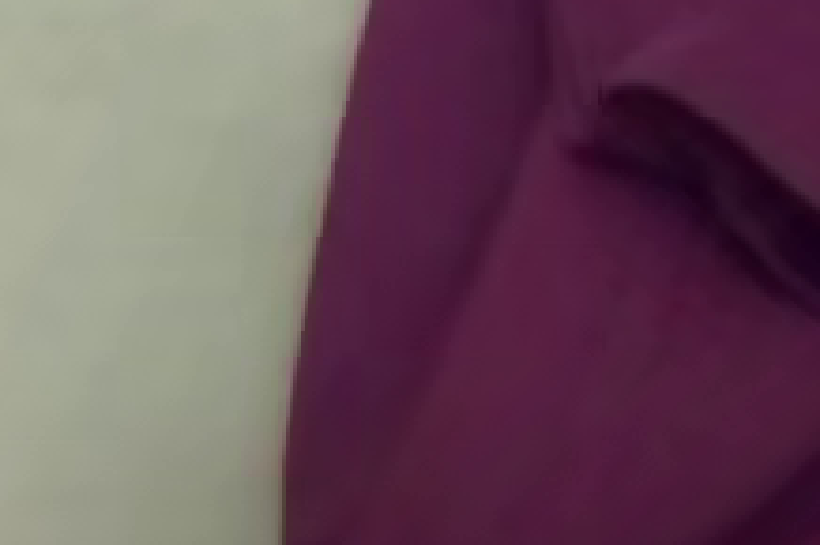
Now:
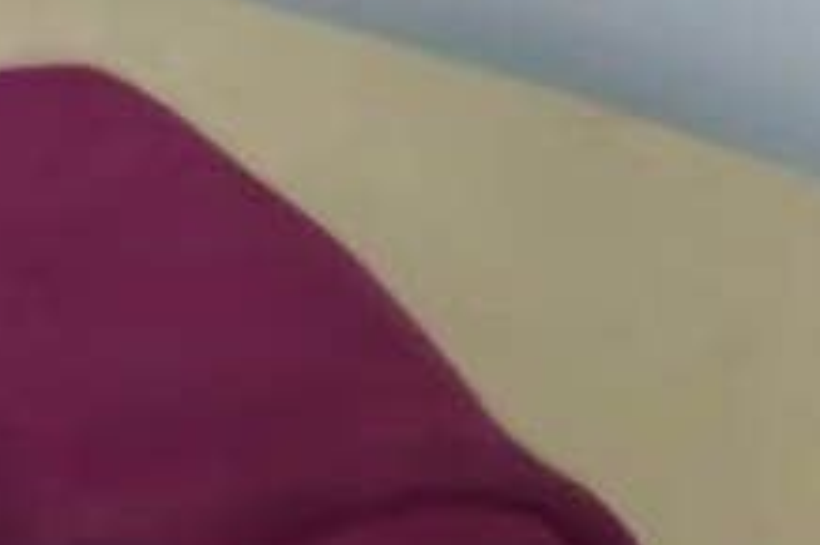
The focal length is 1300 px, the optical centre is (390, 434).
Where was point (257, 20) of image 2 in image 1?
out of view
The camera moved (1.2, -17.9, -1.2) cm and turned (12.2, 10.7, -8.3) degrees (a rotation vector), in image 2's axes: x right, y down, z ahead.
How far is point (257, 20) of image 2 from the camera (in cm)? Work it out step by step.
Same point in image 1: out of view, so can't triangulate
Depth by eye ~ 34.2 cm
